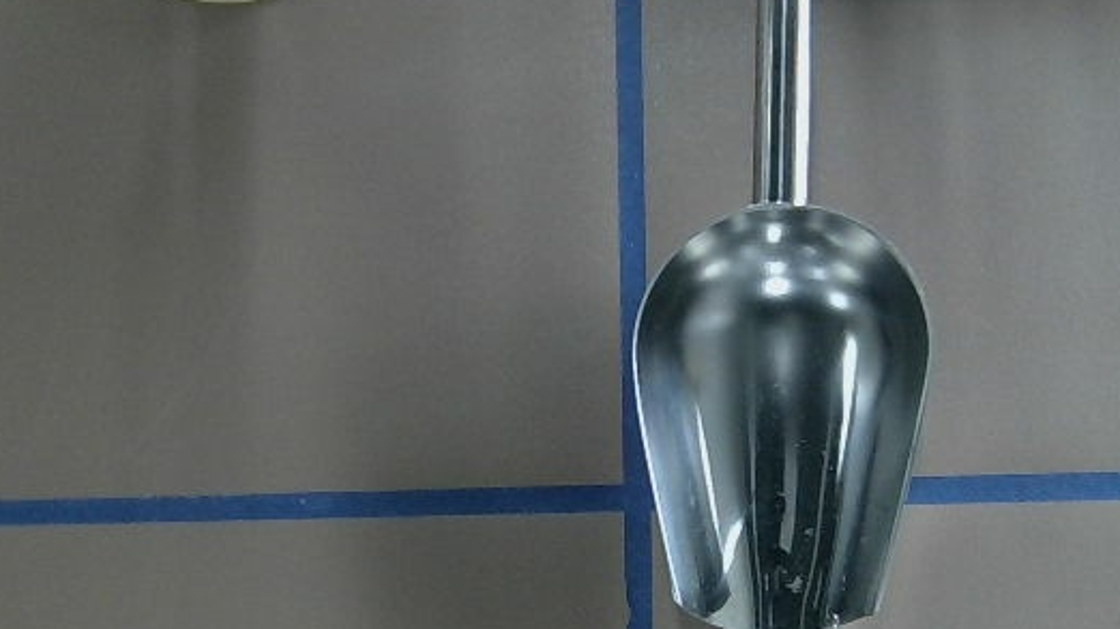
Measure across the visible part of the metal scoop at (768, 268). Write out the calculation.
Physical size ≈ 7.8 cm
Edges: (661, 268), (906, 268)
Size in pixels = 906 - 661 = 245 px
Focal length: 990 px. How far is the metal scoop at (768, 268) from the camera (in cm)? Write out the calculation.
Depth = focal length * physical size / size in pixels = 990 * 7.8 / 245 = 31.5 cm
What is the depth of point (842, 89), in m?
0.372
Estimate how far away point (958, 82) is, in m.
0.369
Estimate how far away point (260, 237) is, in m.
0.388
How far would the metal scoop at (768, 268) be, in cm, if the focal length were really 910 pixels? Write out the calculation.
Depth = focal length * physical size / size in pixels = 910 * 7.8 / 245 = 29.0 cm
